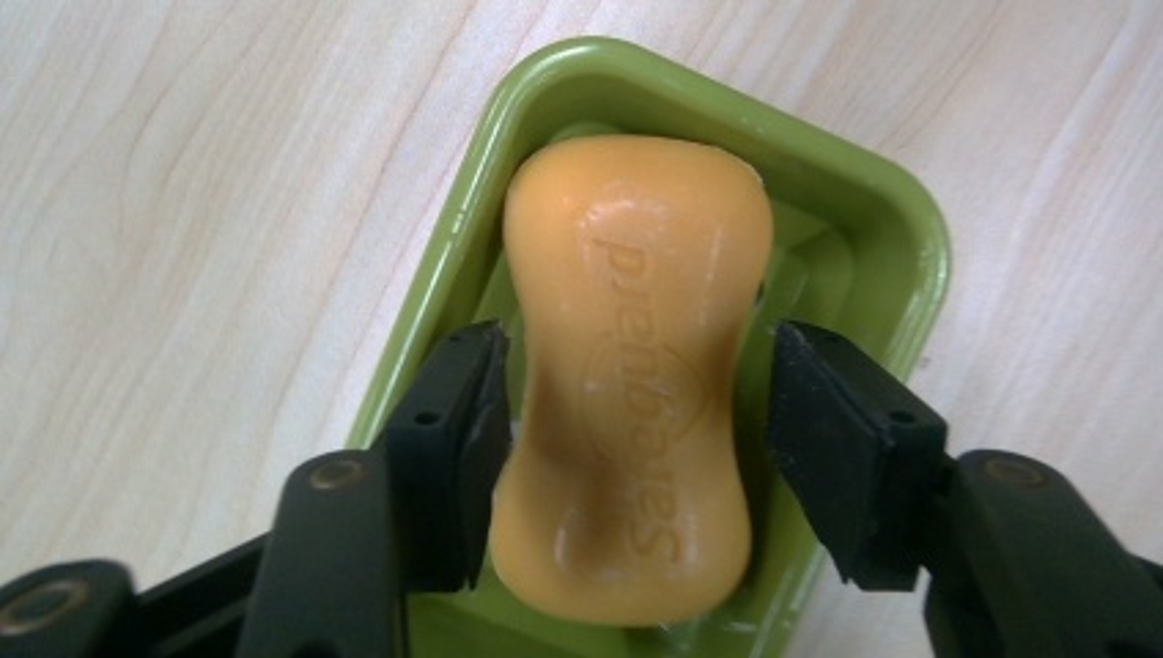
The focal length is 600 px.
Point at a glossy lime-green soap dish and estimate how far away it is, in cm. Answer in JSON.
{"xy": [857, 267], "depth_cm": 12.7}
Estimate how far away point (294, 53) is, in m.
0.137
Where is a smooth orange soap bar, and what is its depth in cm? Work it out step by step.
Pixel: (634, 212)
Edge pixels: (621, 624), (642, 139)
Size in pixels = √((642 - 621)² + (624 - 139)²) = 485 px
Actual size ≈ 7.3 cm
Depth = focal length · actual size / size in pixels = 600 · 7.3 / 485 = 9.0 cm
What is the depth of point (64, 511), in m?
0.141
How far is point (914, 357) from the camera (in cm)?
11.2
